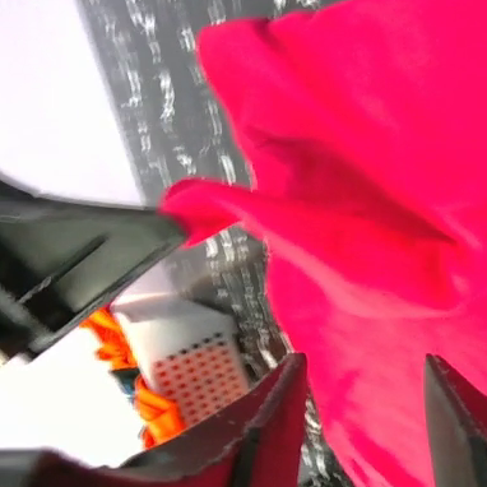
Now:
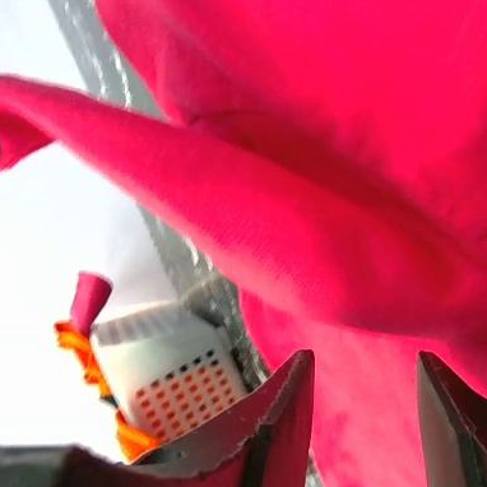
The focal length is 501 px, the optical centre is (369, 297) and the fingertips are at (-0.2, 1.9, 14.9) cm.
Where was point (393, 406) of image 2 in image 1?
[402, 354]
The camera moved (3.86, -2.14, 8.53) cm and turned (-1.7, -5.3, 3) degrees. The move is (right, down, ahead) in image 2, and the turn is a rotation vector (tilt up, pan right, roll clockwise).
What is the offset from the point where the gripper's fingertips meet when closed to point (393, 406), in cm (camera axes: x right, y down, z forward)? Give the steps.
Same point in image 1: (402, 354)
Lens distortion: small
With the camera's turn undone = (402, 354) rotated by (1.7, 5.3, -3) degrees = (451, 336)
Shift in y = 336 - 406 = -70 px
Pixels from centre = 336 - 297 = 39 px
Depth = (focal length * move down - pixels from centre * move ahead) / shift = (501 * (-2.14) - 39 * 8.53) / (-70) = (-1072.14 - 332.67) / (-70) = -1404.81 / (-70) = 20.1 cm
Right of the camera = (x - centre x) * depth / focal length = (393 - 369) * 20.1 / 501 = 1.0 cm
Down from the camera = (y - centre y) * depth / focal length = (406 - 297) * 20.1 / 501 = 4.4 cm
Offset = (right, down, depth) - fingertips = (1.0, 4.4, 20.1) - (-0.2, 1.9, 14.9) = (1.2, 2.5, 5.2) cm
Is that point where the fingertips would close? no
